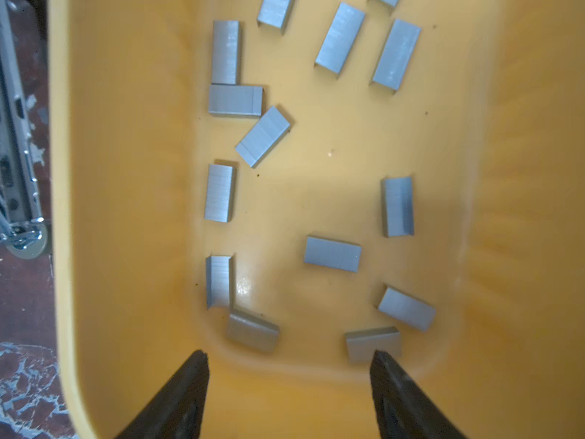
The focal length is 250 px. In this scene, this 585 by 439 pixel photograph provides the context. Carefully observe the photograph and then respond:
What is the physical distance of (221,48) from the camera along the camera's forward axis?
12.0 centimetres

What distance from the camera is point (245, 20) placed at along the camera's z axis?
4.75 inches

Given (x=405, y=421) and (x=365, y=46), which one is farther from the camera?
(x=365, y=46)

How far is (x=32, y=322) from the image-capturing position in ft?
0.472

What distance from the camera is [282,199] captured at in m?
0.123

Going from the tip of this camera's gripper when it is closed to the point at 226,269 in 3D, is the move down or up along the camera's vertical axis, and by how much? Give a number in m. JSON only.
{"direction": "up", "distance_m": 0.027}

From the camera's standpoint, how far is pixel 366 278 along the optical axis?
13.2cm

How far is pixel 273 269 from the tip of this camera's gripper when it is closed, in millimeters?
43

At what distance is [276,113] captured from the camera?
0.122 m

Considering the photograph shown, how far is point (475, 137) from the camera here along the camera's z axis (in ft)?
0.408

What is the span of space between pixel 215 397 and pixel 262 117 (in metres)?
0.127

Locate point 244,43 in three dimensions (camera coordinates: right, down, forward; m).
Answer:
(-0.024, -0.081, 0.122)

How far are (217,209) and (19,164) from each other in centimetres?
8.5

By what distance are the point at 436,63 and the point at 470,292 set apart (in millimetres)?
107

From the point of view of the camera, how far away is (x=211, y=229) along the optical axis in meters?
0.125

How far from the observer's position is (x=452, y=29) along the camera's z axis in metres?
0.119

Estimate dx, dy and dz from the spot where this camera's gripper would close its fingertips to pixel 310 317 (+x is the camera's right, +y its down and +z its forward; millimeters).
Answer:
(12, -3, 36)

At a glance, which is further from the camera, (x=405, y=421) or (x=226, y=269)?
(x=226, y=269)

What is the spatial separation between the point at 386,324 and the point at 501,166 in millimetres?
91

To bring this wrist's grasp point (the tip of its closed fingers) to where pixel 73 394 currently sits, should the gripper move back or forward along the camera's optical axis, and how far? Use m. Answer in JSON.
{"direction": "back", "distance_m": 0.022}

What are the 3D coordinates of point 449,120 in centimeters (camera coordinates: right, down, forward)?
(7.7, -4.5, 12.4)

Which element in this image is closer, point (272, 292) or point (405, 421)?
point (405, 421)

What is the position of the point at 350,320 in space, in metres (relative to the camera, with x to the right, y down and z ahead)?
(0.031, 0.051, 0.134)

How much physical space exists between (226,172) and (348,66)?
7.7 cm

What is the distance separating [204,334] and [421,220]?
4.94 inches
